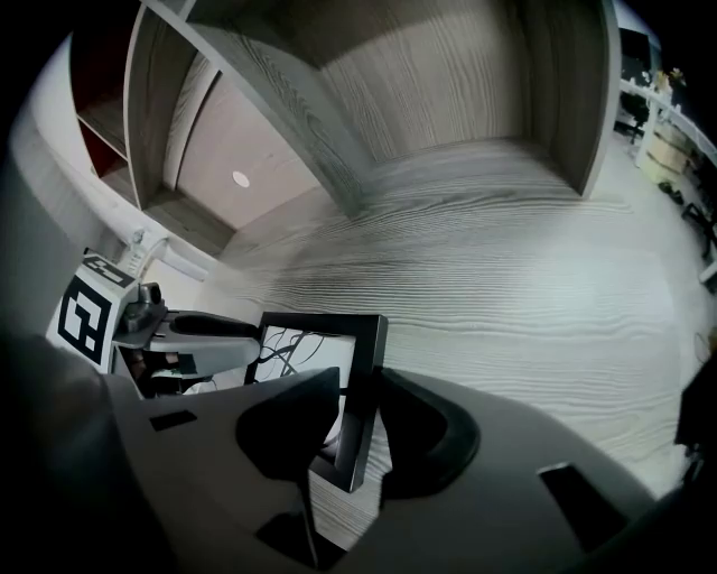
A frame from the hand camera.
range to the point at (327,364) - 12 cm
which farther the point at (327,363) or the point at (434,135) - the point at (434,135)
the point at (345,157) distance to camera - 18 cm
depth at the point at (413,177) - 18 cm
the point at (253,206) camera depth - 41 cm
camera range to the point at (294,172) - 29 cm
